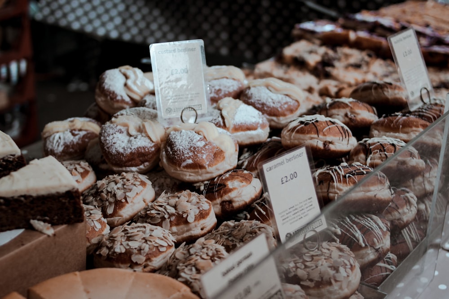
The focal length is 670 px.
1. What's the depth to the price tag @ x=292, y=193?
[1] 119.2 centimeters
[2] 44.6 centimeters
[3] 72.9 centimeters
3
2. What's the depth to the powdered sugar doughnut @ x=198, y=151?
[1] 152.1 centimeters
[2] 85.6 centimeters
2
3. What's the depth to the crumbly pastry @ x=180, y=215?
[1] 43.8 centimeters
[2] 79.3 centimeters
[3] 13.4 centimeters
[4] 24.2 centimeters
2
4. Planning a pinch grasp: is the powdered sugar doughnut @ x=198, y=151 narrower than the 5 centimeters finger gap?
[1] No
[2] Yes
1
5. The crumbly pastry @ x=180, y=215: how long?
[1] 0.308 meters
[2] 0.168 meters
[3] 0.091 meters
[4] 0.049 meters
3
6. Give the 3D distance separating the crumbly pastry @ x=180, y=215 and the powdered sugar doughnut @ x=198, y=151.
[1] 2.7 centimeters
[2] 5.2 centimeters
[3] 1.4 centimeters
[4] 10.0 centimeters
4
